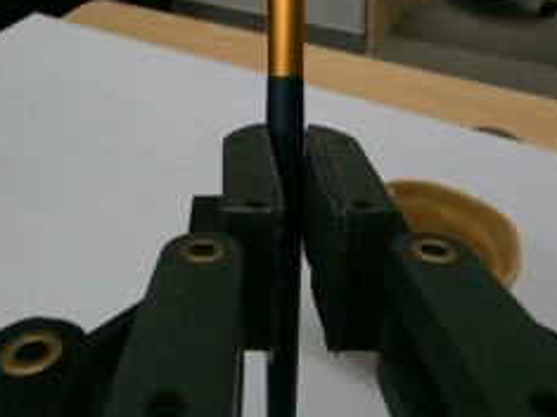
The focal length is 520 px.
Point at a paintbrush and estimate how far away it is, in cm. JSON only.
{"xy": [285, 5], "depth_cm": 9.8}
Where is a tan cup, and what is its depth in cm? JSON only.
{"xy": [456, 219], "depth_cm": 25.6}
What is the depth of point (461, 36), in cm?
167.1
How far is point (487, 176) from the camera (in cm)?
35.8
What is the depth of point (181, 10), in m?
1.984
